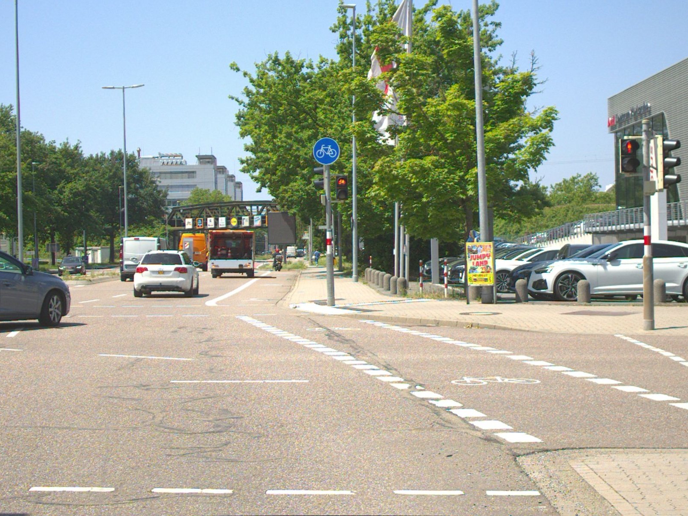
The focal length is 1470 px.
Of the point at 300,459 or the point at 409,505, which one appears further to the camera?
the point at 300,459

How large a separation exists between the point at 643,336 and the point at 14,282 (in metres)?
10.1

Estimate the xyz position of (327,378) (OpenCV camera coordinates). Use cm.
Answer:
(-17, 124, 1533)

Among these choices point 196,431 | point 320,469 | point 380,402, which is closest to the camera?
point 320,469

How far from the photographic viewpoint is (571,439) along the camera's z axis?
11007 millimetres

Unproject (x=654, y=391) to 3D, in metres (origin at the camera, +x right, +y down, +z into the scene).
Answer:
(2.95, 1.25, 14.05)

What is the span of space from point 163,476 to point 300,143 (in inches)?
2167

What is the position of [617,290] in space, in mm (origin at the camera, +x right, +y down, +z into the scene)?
(6007, 703, 32496)

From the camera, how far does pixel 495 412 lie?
40.8ft

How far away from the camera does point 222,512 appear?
807 cm

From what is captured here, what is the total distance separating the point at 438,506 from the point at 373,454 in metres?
1.98

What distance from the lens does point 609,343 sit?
20256mm

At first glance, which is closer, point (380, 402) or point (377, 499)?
point (377, 499)

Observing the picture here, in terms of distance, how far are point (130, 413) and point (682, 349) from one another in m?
8.97

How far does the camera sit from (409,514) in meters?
7.99

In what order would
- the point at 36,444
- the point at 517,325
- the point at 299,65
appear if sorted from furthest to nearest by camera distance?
the point at 299,65 → the point at 517,325 → the point at 36,444

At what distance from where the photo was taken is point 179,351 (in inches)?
752

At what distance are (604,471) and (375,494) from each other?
172 centimetres

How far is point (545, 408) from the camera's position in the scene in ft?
41.5

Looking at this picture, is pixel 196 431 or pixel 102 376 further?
pixel 102 376

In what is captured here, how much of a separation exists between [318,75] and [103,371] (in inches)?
1985

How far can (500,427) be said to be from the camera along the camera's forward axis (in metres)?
11.5

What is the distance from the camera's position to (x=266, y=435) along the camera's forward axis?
11092 mm
